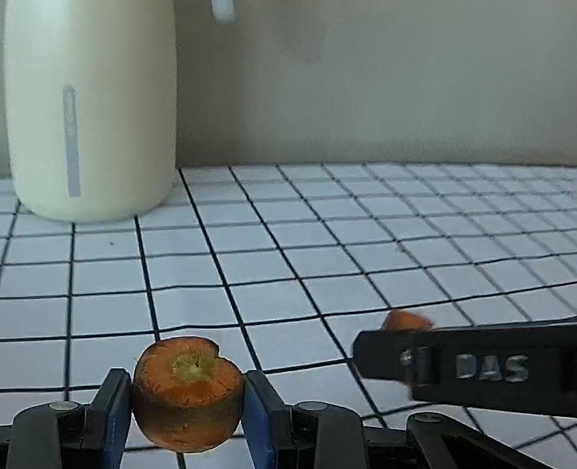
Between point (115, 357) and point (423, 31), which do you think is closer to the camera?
point (115, 357)

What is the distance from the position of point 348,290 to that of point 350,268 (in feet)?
0.09

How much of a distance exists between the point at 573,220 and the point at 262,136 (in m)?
0.33

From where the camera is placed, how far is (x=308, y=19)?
494 mm

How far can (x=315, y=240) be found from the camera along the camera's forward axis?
387 mm

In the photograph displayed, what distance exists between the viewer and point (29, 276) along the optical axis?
0.30 metres

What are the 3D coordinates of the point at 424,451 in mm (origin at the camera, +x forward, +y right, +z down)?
(85, 25, 37)

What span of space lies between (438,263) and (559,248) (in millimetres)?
138

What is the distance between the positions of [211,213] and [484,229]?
23.2 cm

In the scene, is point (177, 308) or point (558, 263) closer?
point (177, 308)

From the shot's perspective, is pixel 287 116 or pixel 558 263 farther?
pixel 287 116

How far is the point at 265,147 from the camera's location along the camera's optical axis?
536 millimetres

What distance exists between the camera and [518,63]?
0.59 metres

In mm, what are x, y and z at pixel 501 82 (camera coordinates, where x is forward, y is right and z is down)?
(598, 265, -183)

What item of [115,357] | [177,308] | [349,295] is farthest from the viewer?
[349,295]

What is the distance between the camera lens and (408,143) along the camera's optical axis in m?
0.59

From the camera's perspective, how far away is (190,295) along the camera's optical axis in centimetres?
30.8

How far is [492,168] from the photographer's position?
23.32 inches

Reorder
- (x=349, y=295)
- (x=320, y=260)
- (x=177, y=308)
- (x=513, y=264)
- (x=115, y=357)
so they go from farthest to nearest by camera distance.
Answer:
(x=513, y=264)
(x=320, y=260)
(x=349, y=295)
(x=177, y=308)
(x=115, y=357)

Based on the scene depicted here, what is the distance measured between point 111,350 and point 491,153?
538 mm

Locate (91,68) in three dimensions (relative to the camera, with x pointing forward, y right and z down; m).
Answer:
(0.322, -0.126, -0.111)

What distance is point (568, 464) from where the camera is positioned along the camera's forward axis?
0.22 meters
